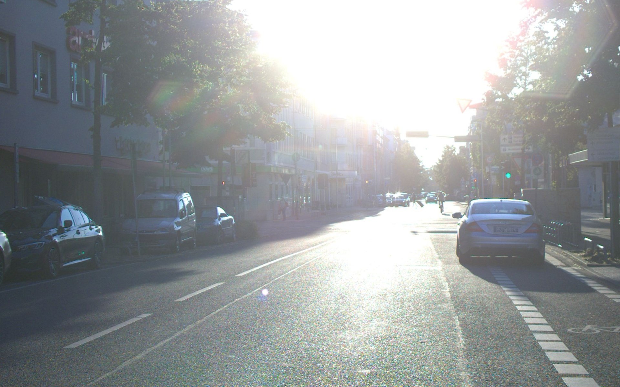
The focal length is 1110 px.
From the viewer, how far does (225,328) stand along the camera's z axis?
1321 centimetres

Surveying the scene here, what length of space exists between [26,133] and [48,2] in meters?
4.85

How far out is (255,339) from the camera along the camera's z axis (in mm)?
12302

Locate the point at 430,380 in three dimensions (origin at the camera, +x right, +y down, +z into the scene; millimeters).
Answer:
(1072, 1652, 9633)

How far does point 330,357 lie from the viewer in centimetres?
1111

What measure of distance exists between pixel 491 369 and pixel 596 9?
17.7 metres

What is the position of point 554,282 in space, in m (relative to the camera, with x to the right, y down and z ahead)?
(4.87, 1.81, 21.80)

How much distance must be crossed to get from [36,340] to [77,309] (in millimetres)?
3675

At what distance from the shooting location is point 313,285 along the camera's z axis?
1959cm

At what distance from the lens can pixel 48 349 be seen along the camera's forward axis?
39.4 feet

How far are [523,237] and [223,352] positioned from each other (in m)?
12.9

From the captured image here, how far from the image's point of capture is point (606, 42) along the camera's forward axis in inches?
949

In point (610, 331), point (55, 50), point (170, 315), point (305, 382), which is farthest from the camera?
point (55, 50)

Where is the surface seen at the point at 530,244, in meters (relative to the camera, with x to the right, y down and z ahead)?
(4.60, 1.13, 22.88)

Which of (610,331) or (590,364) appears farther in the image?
(610,331)

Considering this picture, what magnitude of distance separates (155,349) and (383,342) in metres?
2.51

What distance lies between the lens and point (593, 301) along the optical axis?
17.5m

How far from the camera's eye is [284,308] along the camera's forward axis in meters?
15.5

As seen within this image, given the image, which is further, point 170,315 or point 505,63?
point 505,63

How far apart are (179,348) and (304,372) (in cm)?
215

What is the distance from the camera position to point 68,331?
13.8m

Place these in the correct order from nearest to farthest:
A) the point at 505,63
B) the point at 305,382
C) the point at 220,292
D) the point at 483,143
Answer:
the point at 305,382, the point at 220,292, the point at 505,63, the point at 483,143

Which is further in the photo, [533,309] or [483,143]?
[483,143]
